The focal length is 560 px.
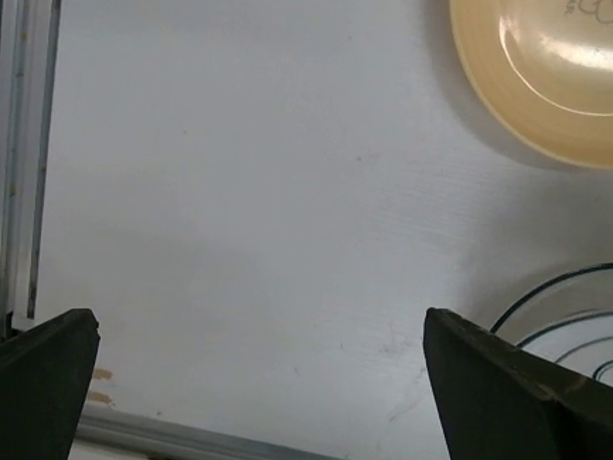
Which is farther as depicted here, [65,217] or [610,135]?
[65,217]

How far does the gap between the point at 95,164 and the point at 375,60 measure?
7.45 inches

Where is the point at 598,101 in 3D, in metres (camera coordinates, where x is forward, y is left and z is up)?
(0.334, -0.170, 0.075)

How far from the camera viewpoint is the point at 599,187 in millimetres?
348

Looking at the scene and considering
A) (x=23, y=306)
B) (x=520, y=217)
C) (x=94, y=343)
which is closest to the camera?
(x=94, y=343)

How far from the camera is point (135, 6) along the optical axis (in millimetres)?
338

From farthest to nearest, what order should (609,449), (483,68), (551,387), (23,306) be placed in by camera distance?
(23,306), (483,68), (551,387), (609,449)

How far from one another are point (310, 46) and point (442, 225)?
0.451 feet

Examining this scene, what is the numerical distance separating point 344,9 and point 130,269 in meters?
0.214

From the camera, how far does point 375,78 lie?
1.118 ft

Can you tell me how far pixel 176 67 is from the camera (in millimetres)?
344

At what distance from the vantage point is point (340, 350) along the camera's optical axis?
37.4 cm

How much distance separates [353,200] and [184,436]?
0.209 m

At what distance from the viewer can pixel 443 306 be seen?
0.366 metres

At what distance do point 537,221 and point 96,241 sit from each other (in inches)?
11.25

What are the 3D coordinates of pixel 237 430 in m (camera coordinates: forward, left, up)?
(0.388, 0.050, -0.144)

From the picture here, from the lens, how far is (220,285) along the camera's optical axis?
368 millimetres

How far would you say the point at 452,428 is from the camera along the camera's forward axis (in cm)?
12.8

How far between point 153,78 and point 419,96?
0.164 meters

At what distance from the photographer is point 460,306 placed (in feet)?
1.199

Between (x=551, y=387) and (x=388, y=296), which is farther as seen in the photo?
(x=388, y=296)

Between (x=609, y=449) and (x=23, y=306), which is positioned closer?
(x=609, y=449)

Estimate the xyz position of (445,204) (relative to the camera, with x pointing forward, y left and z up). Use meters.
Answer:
(0.353, -0.087, 0.016)
